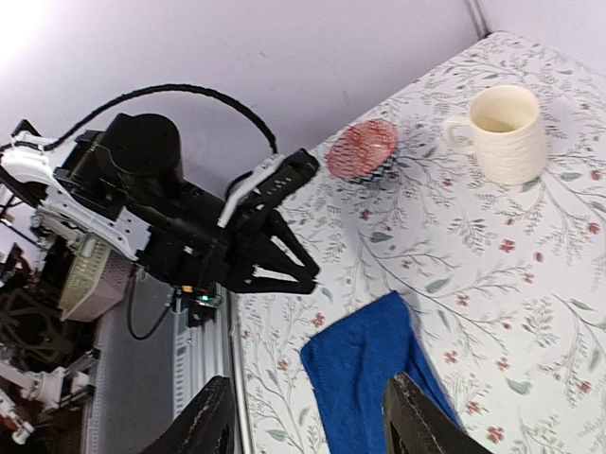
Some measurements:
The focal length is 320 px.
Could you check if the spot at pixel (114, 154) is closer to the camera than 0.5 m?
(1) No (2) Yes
2
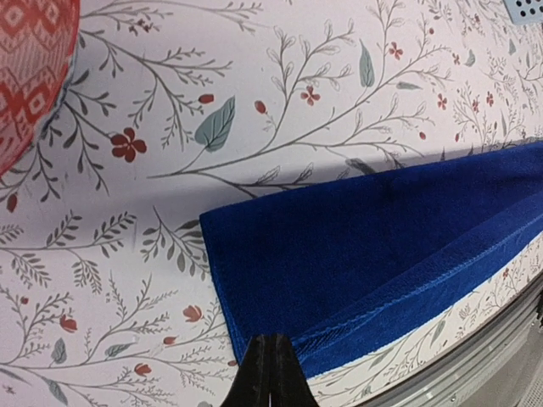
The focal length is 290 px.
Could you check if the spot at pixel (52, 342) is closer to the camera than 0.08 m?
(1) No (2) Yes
1
